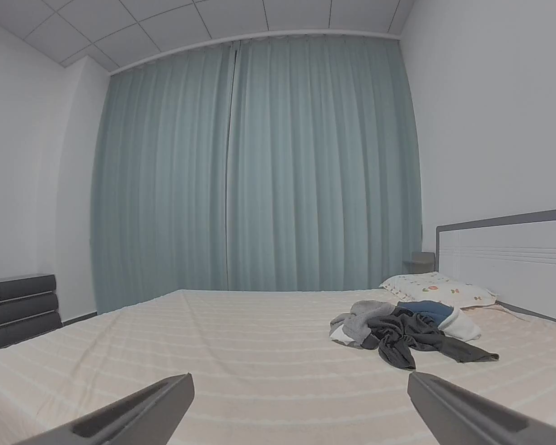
[request] How far into the scene is the point at (x=223, y=220), counting from the camera?
[A] 142 cm
[B] 100 cm
[C] 202 cm
[D] 70 cm
[reply] C
[request] Please estimate how far the point at (x=309, y=279) lies from the point at (x=442, y=297).
[A] 226 cm
[B] 918 cm
[C] 456 cm
[D] 112 cm
[reply] D
[request] Verify: the point at (x=451, y=121) has smaller depth from the camera than the point at (x=347, y=215).
[A] Yes
[B] No
[reply] A
[request] Based on this photo, what's the distance between the point at (x=346, y=116) and the point at (x=223, y=220)?
[A] 142 cm
[B] 85 cm
[reply] A
[request] Tell me which of the point at (x=442, y=297) and the point at (x=291, y=182) sits nearer to the lens.
[A] the point at (x=291, y=182)
[B] the point at (x=442, y=297)
[reply] B
[request] Is the point at (x=309, y=279) less than 150 cm from the camera?
[A] No
[B] Yes
[reply] A
[request] How far apart are the point at (x=347, y=215) and the point at (x=291, y=182) in real space, point to point?
[A] 54 cm
[B] 30 cm
[reply] A
